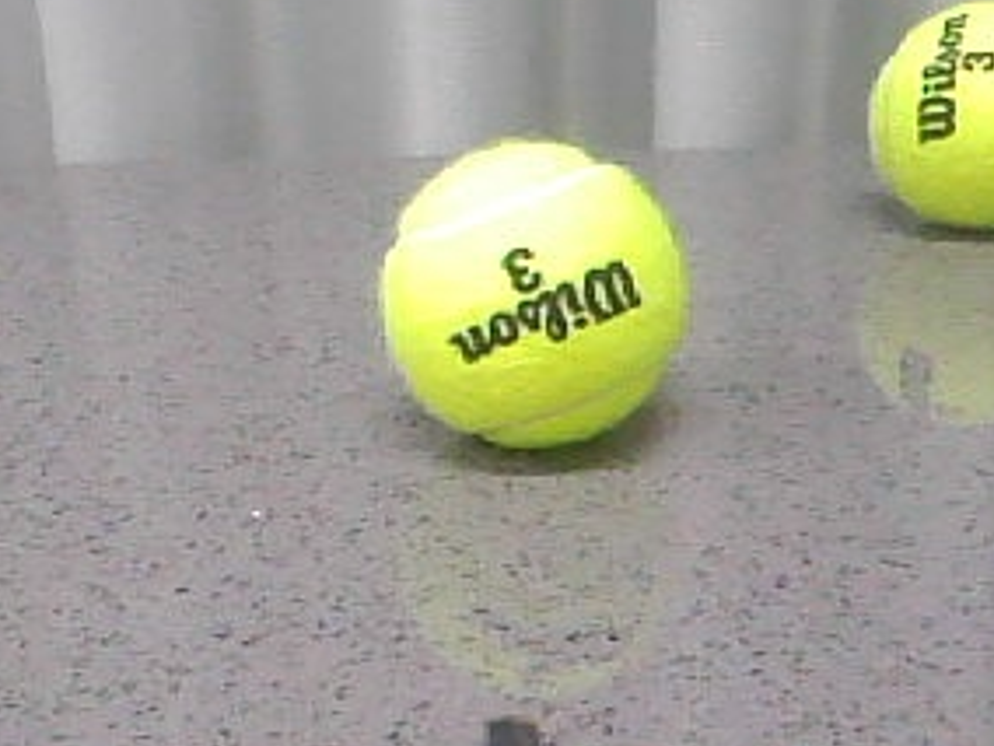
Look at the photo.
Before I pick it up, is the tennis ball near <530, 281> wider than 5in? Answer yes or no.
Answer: No.
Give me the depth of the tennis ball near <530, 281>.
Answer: 35.2cm.
